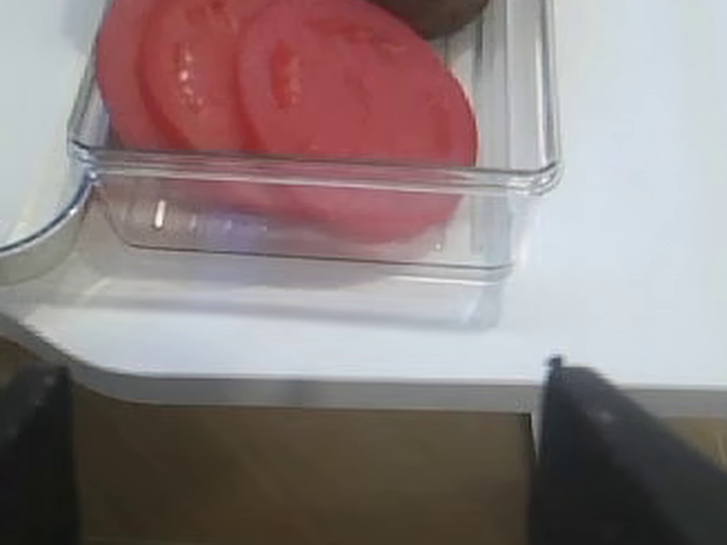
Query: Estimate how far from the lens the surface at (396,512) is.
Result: 1.152m
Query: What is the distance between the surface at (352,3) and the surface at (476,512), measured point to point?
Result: 0.885m
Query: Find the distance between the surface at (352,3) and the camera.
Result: 0.342m
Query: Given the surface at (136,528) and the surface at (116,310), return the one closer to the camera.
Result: the surface at (116,310)
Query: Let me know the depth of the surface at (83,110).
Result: 0.299m
